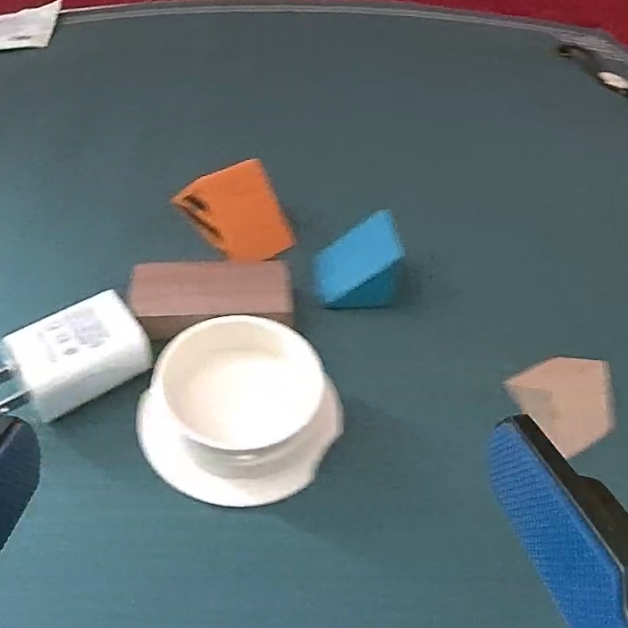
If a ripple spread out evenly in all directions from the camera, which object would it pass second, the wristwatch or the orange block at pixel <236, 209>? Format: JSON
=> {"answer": "the wristwatch"}
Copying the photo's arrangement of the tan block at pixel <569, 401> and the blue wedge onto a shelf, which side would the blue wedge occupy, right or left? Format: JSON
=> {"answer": "left"}
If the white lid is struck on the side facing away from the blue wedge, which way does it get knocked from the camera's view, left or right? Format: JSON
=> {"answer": "right"}
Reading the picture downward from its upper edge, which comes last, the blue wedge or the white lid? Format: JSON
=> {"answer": "the white lid"}
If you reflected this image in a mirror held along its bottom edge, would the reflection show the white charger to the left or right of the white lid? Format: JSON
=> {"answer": "left"}
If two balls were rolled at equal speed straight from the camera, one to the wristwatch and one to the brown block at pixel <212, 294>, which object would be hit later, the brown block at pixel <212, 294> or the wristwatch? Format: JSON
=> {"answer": "the wristwatch"}
